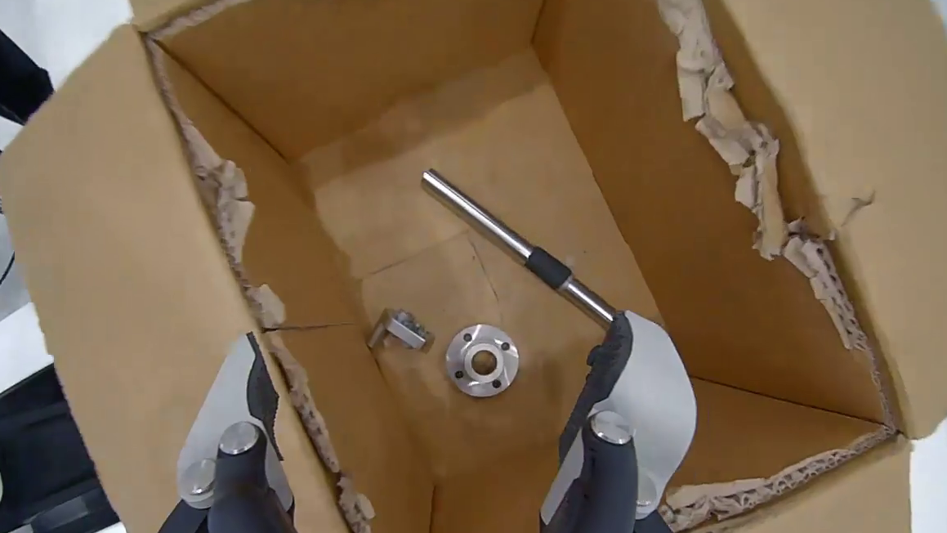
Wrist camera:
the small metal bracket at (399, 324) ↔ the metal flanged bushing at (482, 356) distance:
6.7 centimetres
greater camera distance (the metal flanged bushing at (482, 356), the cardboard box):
the metal flanged bushing
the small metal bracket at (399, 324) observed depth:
29.5 centimetres
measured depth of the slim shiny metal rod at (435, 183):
30.5 centimetres
